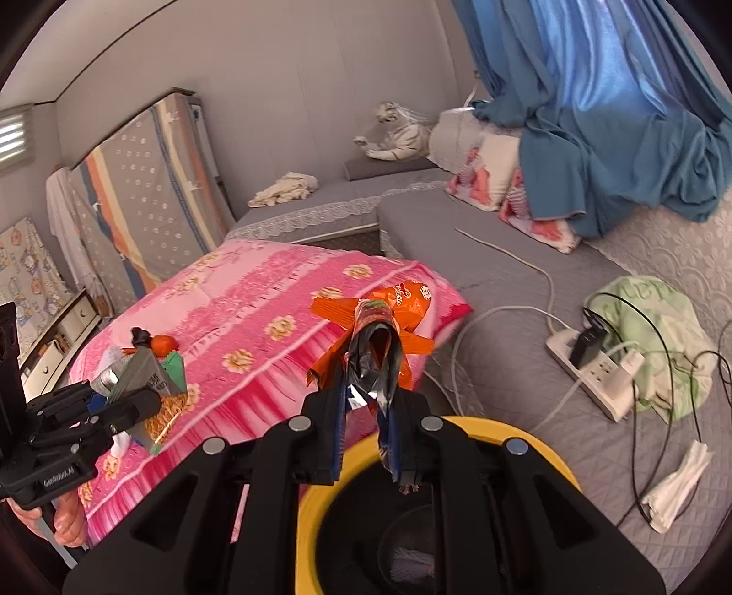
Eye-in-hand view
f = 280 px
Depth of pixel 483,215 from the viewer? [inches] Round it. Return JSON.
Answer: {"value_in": 40}
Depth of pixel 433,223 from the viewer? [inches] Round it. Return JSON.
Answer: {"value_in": 39}
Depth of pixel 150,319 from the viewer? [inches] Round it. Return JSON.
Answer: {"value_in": 22}
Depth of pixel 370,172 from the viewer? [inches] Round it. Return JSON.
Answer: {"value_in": 80}
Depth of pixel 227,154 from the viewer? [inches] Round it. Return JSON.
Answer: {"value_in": 80}
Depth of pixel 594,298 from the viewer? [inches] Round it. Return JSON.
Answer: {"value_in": 17}
